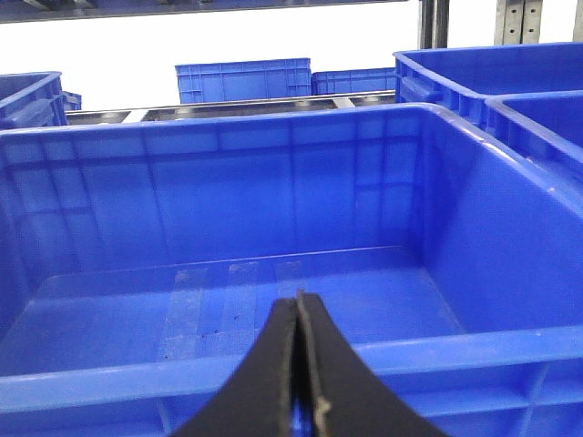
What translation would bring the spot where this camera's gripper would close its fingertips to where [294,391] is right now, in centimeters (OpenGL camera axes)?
(-0.1, -0.4, 2.9)

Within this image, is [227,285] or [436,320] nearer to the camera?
[436,320]

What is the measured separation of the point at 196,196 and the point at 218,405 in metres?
0.379

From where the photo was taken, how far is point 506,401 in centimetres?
16.8

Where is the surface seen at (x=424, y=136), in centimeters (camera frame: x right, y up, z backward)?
(12.1, 6.8, -41.9)

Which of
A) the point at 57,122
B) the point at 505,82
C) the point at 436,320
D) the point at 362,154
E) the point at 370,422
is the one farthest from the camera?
the point at 505,82

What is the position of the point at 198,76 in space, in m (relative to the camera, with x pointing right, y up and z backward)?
(-0.270, 0.367, -1.246)

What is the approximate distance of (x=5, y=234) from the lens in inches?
15.85

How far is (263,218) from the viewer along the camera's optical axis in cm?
45.3

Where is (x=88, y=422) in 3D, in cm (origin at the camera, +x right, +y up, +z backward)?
(-7.1, -7.4, -15.6)

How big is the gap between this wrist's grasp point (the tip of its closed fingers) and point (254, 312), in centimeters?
29.3

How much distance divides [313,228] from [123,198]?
0.190 meters

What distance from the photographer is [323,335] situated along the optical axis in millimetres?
91

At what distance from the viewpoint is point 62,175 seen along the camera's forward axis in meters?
0.418

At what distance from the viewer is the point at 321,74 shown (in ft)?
4.953

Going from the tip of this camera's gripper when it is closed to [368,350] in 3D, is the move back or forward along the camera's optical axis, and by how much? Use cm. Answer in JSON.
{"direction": "forward", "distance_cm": 3.2}

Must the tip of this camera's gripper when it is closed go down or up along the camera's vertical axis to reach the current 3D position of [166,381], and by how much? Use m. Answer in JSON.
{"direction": "down", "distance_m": 0.024}

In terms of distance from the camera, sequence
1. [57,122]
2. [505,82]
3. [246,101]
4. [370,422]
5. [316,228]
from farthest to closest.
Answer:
[246,101] → [505,82] → [57,122] → [316,228] → [370,422]

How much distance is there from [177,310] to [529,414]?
12.12 inches

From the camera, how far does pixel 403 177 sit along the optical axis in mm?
446

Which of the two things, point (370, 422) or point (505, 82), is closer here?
point (370, 422)

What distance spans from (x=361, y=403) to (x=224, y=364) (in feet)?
0.293

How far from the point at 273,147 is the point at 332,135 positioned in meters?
0.056

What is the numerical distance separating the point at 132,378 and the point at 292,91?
119.6 centimetres

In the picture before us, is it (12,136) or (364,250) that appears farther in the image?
(364,250)

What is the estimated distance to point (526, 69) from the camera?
70.5 centimetres

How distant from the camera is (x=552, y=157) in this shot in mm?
331
